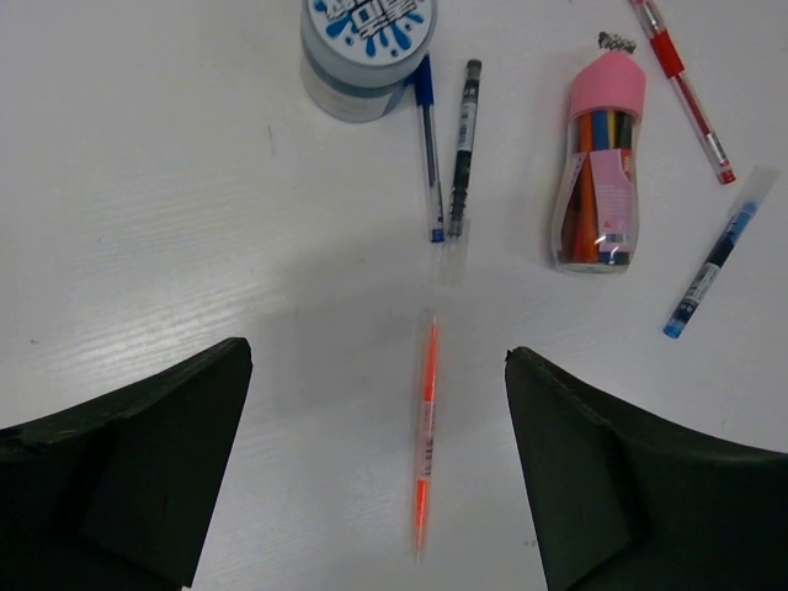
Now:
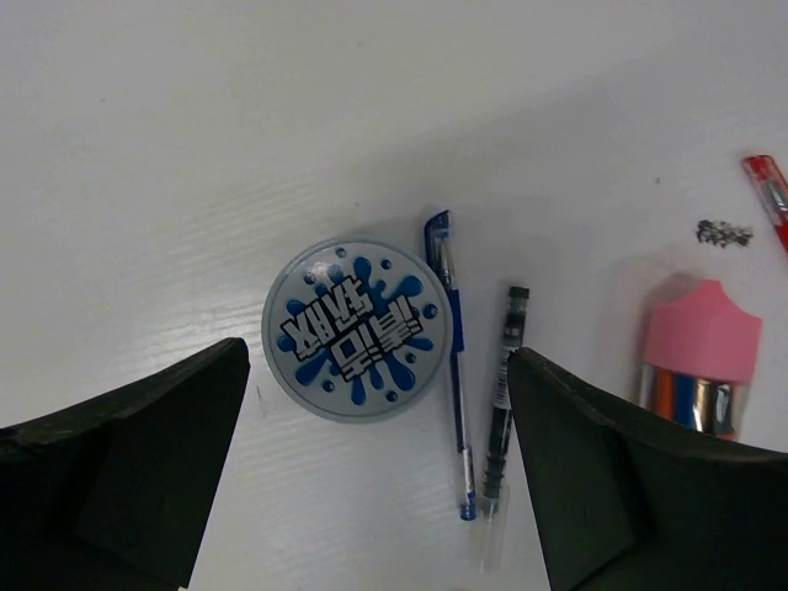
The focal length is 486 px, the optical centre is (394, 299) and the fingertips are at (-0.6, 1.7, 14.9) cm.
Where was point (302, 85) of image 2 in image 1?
out of view
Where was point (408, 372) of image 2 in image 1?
[406, 37]
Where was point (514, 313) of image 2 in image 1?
[471, 79]
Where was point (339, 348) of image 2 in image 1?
[357, 14]
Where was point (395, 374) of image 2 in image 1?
[398, 37]
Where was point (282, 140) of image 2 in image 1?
out of view
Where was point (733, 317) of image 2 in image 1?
[628, 67]
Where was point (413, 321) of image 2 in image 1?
[410, 1]
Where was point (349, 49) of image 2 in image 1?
out of view
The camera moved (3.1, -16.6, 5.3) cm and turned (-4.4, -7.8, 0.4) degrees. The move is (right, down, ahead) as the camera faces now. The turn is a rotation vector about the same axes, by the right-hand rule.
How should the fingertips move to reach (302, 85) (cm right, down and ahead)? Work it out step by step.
Match in image 1: out of view, so can't triangulate
Estimated depth ≈ 21.9 cm
Right of the camera ≈ -4.2 cm
Down from the camera ≈ -9.8 cm
From the fingertips = (right, down, depth) - fingertips = (-4.2, -9.8, 21.9) - (-0.6, 1.7, 14.9) = (-3.6, -11.5, 7.0) cm
Is that point where the fingertips would close? no
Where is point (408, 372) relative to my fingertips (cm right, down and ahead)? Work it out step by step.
Match in image 1: (406, 37)
Lens distortion: small
Without the rotation = (406, 37) rotated by (4.4, 7.8, -0.4) degrees = (473, -18)
Parallax in y = -18 - 372 = -390 px
Pixels from centre = -18 - 299 = -317 px
Depth = (focal length * move down - pixels from centre * move ahead) / parallax = (486 * (-16.6) - (-317) * 5.3) / (-390) = (-8067.6 - (-1680.1)) / (-390) = -6387.5 / (-390) = 16.4 cm
Right of the camera = (x - centre x) * depth / focal length = (408 - 394) * 16.4 / 486 = 0.5 cm
Down from the camera = (y - centre y) * depth / focal length = (372 - 299) * 16.4 / 486 = 2.5 cm
From the fingertips = (right, down, depth) - fingertips = (0.5, 2.5, 16.4) - (-0.6, 1.7, 14.9) = (1.1, 0.8, 1.5) cm
Is that point where the fingertips would close? maybe
